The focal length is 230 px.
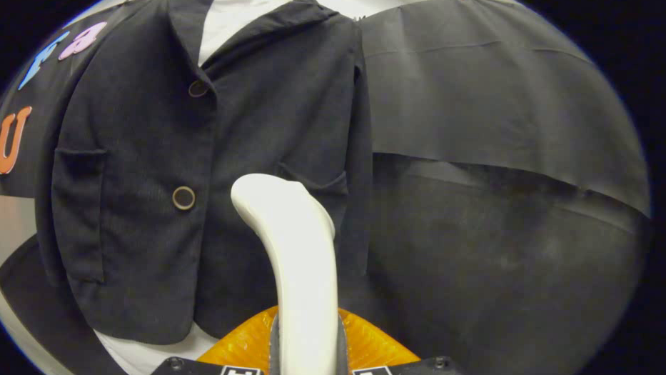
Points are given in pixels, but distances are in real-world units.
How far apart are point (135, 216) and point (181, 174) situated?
6.2 cm

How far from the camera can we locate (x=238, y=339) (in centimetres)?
7.9

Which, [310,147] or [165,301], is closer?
[165,301]

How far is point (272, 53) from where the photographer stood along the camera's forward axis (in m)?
0.21

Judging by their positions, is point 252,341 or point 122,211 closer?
point 252,341

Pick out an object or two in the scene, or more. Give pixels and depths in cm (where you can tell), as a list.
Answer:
- white shirt (232, 16)
- garment steamer (296, 277): 10.9 cm
- jacket (193, 156): 17.5 cm

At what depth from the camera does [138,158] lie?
0.14m

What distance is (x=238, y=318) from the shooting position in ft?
0.63

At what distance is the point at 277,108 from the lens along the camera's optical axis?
22.2 centimetres

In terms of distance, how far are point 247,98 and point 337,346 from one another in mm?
241

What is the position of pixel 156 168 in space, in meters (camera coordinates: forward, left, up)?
(0.156, 0.150, 0.025)

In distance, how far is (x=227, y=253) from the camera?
192mm

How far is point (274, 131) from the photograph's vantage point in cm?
21.9

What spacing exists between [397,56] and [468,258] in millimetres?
623

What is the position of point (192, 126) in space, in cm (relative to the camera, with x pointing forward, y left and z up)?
(17.3, 12.4, 6.9)

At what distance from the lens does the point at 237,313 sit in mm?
192

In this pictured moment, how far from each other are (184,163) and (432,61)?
59.4 cm
